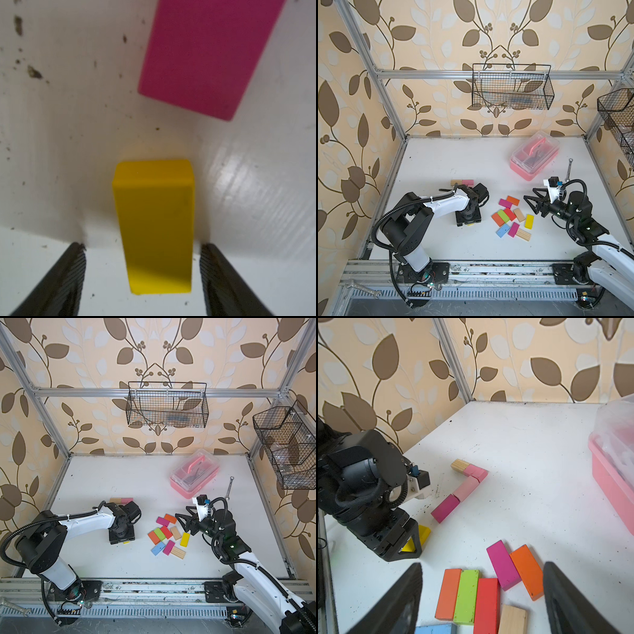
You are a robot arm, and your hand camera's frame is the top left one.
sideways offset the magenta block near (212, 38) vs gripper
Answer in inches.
0.7 in right or so.
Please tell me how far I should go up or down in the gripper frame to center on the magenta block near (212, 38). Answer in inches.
Shift 3.4 in up to line up.
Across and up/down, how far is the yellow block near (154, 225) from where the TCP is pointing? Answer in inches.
It needs 0.2 in right and 1.1 in up.
